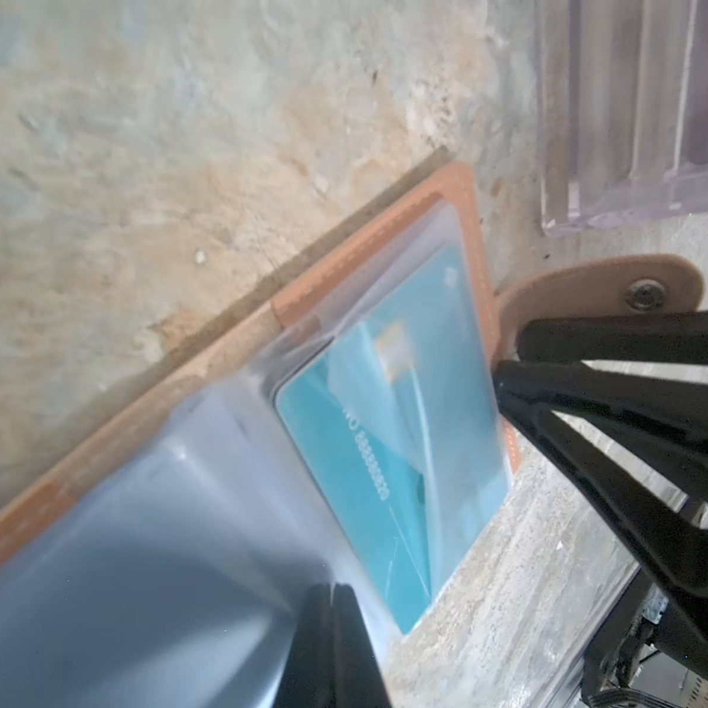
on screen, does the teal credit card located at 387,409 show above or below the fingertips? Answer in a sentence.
In the image, the teal credit card located at 387,409 is above the fingertips.
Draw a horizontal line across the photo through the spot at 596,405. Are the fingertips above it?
No.
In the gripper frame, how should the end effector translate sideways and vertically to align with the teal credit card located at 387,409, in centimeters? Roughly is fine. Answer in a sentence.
The alignment correction needed for the teal credit card located at 387,409 in the gripper frame is 1 cm to the right and 4 cm up.
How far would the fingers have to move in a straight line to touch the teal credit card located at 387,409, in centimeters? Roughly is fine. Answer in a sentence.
The straight-line distance between the gripper tips and the teal credit card located at 387,409 is 4 cm.
